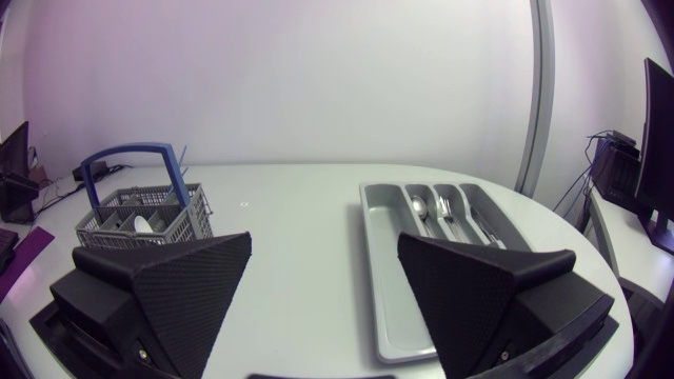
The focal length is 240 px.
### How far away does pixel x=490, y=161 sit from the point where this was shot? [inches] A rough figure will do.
30

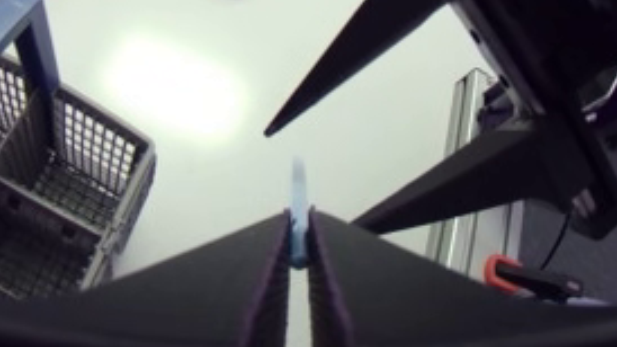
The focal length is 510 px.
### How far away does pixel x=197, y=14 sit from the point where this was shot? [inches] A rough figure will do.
18

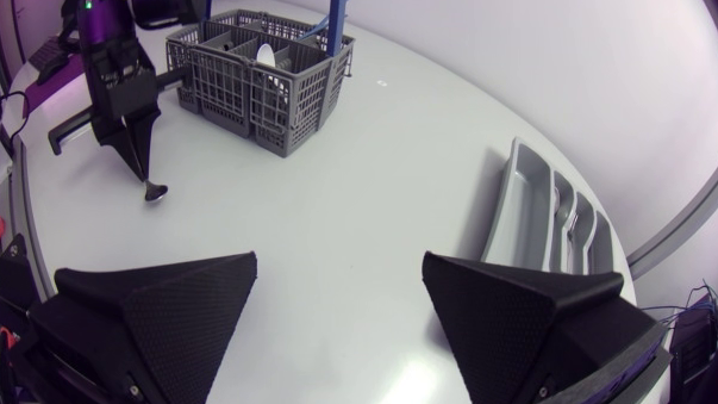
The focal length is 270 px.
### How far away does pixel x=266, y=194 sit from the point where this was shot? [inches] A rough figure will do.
11

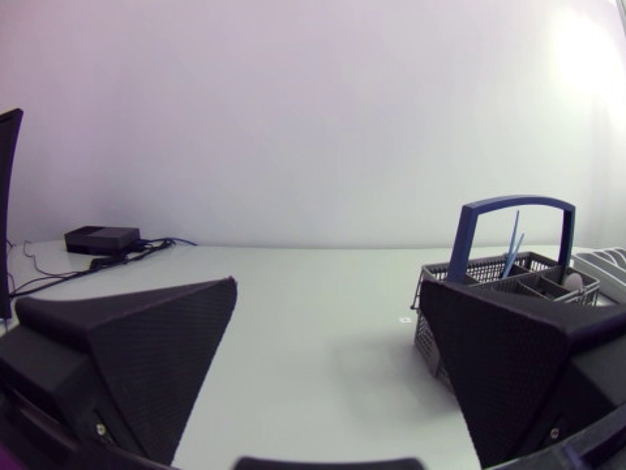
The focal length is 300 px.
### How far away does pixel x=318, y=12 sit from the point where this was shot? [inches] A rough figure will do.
25

